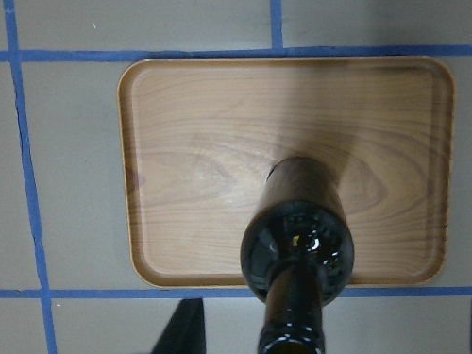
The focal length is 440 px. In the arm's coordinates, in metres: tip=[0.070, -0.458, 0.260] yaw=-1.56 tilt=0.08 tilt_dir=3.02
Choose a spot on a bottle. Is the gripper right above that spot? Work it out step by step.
Bottle: at (296, 256)
Where the gripper would land: (322, 210)
Error right in the picture ≈ -0.015 m
Error up in the picture ≈ -0.019 m
Picture right, in the arm's axes = (cos(yaw), sin(yaw)) = (cos(-1.56), sin(-1.56)) = (0.011, -1.000)
Picture up, in the arm's axes = (-sin(yaw), cos(yaw)) = (1.000, 0.011)
Move = error right * picture right + error up * picture up = -0.015 * (0.011, -1.000) + (-0.019) * (1.000, 0.011) = (-0.019, 0.015) m
Goal = tip + move = (0.070, -0.458) + (-0.019, 0.015) = (0.051, -0.443) m
Length of the move = sqrt((-0.019)^2 + 0.015^2) = 0.024 m
Lined up (within 0.02 m)? 0.024 >= 0.02, so no
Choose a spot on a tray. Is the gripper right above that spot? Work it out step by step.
Tray: at (207, 125)
Where the gripper would land: (322, 210)
Error right in the picture ≈ -0.103 m
Error up in the picture ≈ 0.035 m
Picture right, in the arm's axes = (cos(yaw), sin(yaw)) = (cos(-1.56), sin(-1.56)) = (0.011, -1.000)
Picture up, in the arm's axes = (-sin(yaw), cos(yaw)) = (1.000, 0.011)
Move = error right * picture right + error up * picture up = -0.103 * (0.011, -1.000) + 0.035 * (1.000, 0.011) = (0.034, 0.103) m
Goal = tip + move = (0.070, -0.458) + (0.034, 0.103) = (0.104, -0.355) m
Length of the move = sqrt(0.034^2 + 0.103^2) = 0.108 m
Lined up (within 0.02 m)? 0.108 >= 0.02, so no
